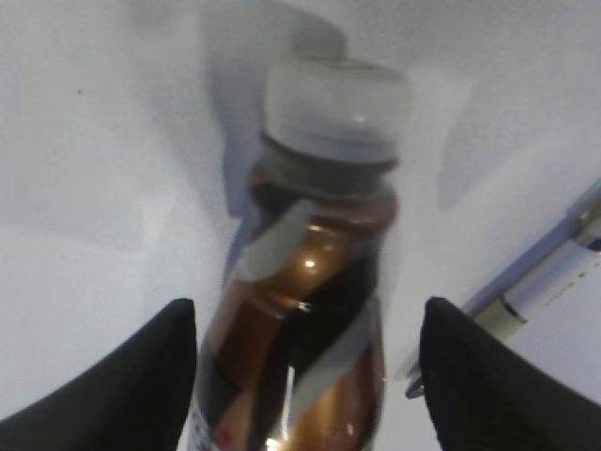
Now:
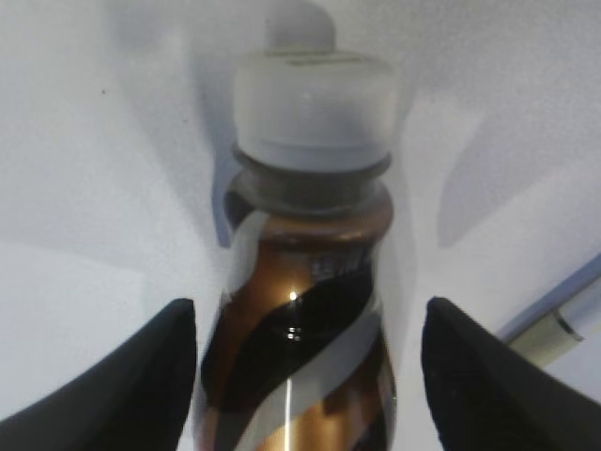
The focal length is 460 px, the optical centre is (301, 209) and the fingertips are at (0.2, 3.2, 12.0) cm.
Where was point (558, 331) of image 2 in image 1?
[505, 315]
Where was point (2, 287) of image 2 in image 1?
[1, 273]
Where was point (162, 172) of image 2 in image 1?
[173, 153]
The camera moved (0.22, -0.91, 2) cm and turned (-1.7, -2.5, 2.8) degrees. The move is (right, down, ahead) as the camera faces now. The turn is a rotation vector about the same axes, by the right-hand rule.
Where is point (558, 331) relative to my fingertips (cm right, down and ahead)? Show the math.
Same point in image 1: (505, 315)
Lens distortion: small
With the camera's turn undone = (505, 315) rotated by (1.7, 2.5, -2.8) degrees = (533, 292)
Disparity in y = 292 - 331 = -39 px
Pixels from centre = 292 - 209 = 83 px
Depth = (focal length * move down - pixels from centre * move ahead) / disparity = (460 * (-0.91) - 83 * 2) / (-39) = (-418.6 - 166) / (-39) = -584.6 / (-39) = 15.0 cm
Right of the camera = (x - centre x) * depth / focal length = (558 - 301) * 15.0 / 460 = 8.4 cm
Down from the camera = (y - centre y) * depth / focal length = (331 - 209) * 15.0 / 460 = 4.0 cm
From the fingertips = (right, down, depth) - fingertips = (8.4, 4.0, 15.0) - (0.2, 3.2, 12.0) = (8.2, 0.8, 3.0) cm
If I closed now, would that point be between the fingertips? no
